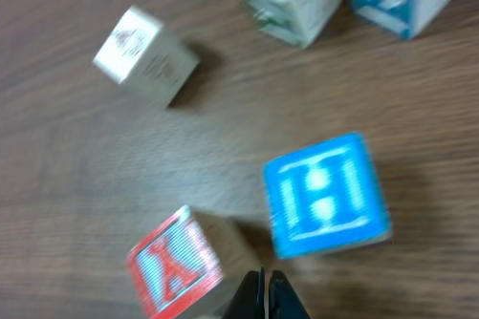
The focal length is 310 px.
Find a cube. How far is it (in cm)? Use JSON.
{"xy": [329, 210], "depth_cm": 8.7}
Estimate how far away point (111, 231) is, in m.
0.158
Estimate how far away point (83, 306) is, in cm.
15.4
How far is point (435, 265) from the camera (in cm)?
9.9
